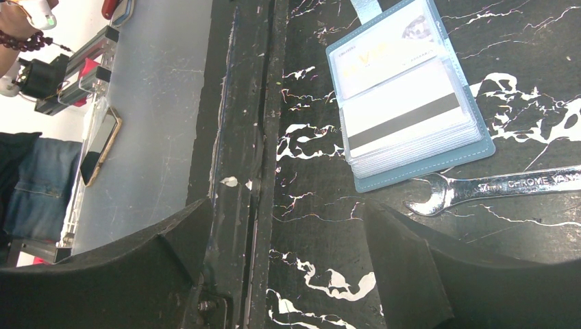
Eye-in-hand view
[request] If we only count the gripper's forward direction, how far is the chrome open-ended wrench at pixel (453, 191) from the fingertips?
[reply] 4.1 centimeters from the fingertips.
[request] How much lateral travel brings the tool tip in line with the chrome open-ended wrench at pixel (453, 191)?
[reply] 11.9 centimeters to the right.
